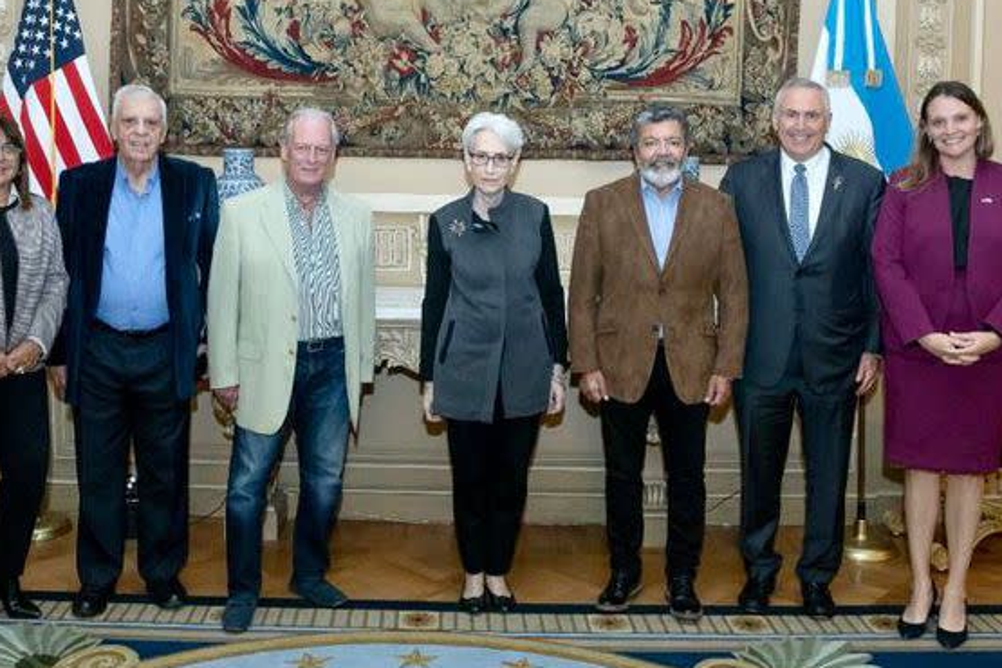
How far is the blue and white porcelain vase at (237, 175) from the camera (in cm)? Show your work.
Endpoints: (227, 148), (227, 200)
Physical size ≈ 19.9 cm
Apparent size = 200 - 148 = 52 px
Focal length ≈ 1130 px
Distance = focal length × physical size / apparent size = 1130 × 19.9 / 52 = 432.4 cm
